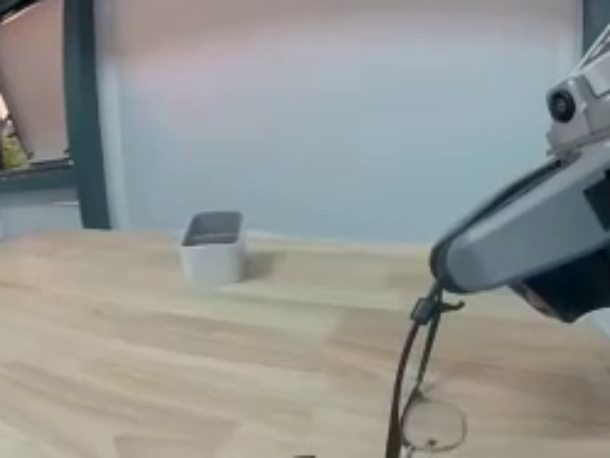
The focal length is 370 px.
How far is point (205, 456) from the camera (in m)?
0.236
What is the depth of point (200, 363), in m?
0.345
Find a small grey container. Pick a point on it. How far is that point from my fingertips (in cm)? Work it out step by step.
Where the fingertips would meet: at (372, 452), depth ≈ 11.0 cm
Small grey container: at (215, 245), depth ≈ 57.5 cm
Forward = object depth - fingertip depth = 57.5 - 11.0 = 46.5 cm
Right of the fingertips ≈ -22.0 cm
Down from the fingertips ≈ -11.2 cm
Straight-line distance = √(forward² + right² + down²) = √(46.5² + (-22.0)² + (-11.2)²) = 52.6 cm
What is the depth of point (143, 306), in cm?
46.2
